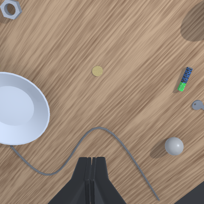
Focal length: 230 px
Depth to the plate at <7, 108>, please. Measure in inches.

17.2

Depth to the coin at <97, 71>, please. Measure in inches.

16.2

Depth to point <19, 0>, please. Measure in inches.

14.2

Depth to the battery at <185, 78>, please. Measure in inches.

16.2

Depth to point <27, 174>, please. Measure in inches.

20.2

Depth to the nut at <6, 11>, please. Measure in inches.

14.1

